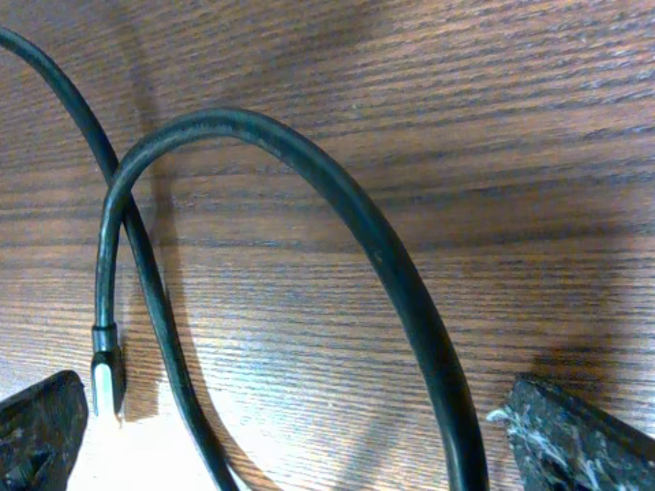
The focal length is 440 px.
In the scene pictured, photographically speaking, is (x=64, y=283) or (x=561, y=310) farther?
(x=64, y=283)

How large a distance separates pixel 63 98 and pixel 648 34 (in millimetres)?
153

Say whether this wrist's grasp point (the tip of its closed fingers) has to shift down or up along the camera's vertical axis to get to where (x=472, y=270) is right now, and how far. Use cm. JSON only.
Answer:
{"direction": "up", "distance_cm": 2.9}

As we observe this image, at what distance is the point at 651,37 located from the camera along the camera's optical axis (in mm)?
84

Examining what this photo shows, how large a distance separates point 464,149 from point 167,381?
0.115m

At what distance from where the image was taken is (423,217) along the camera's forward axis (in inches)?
4.08

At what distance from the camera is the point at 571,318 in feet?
0.309

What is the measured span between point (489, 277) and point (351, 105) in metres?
0.051

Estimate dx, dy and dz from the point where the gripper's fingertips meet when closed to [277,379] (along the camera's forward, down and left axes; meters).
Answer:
(0.031, 0.004, 0.008)

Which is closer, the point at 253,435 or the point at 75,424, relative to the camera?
the point at 75,424

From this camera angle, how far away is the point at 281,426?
0.416ft

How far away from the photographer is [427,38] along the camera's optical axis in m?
0.099

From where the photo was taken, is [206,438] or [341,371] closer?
[341,371]

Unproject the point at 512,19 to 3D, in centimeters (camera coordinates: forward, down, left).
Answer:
(9.2, -4.6, -3.8)

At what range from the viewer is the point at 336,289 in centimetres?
11.5

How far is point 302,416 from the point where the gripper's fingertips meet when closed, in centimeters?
3.2

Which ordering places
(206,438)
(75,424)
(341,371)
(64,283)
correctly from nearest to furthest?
(75,424) < (341,371) < (206,438) < (64,283)

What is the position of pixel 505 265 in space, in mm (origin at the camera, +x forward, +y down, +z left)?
(98, 4, -38)

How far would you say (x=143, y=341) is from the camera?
0.145m

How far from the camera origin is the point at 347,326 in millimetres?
115

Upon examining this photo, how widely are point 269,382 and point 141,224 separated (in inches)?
2.46

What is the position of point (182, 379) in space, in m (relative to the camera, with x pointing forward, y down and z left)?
(0.138, 0.043, 0.046)

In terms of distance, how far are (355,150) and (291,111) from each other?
0.020 m

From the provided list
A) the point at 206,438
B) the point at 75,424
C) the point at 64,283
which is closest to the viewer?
the point at 75,424

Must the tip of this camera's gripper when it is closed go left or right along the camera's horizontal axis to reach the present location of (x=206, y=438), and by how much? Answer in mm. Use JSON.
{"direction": "left", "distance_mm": 32}

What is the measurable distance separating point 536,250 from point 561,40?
0.138 ft

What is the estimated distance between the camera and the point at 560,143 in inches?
3.59
